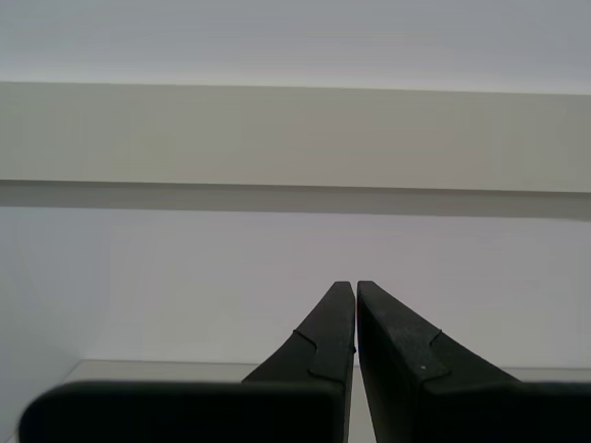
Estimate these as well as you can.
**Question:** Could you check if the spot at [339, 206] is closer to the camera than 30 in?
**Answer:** yep

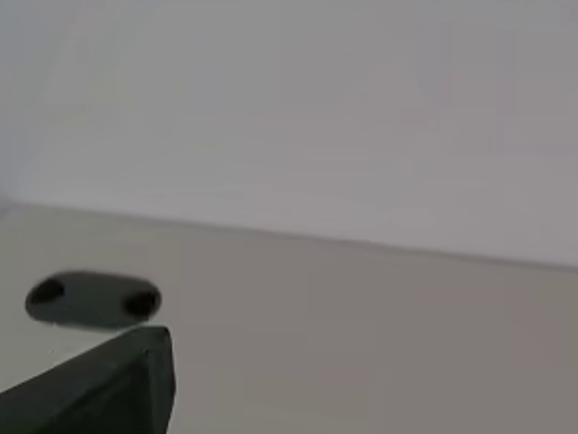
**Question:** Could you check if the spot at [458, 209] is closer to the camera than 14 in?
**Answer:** nope

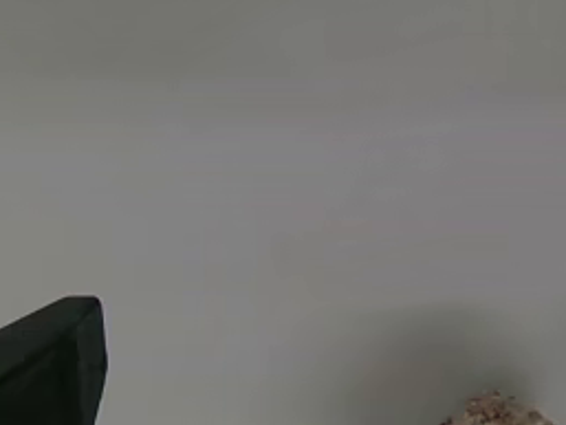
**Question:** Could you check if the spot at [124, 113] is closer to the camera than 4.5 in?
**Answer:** nope

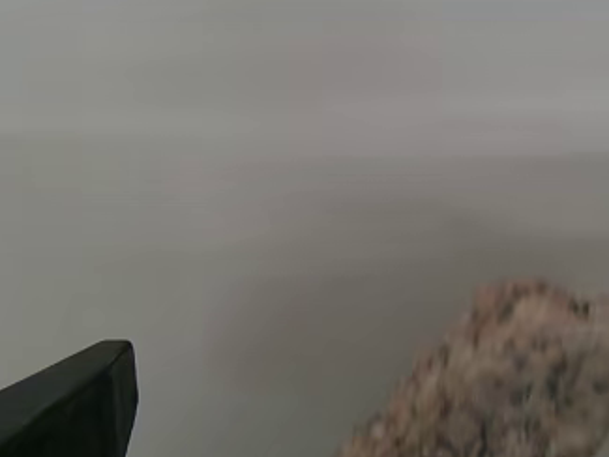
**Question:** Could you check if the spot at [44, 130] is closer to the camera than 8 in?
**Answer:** yep

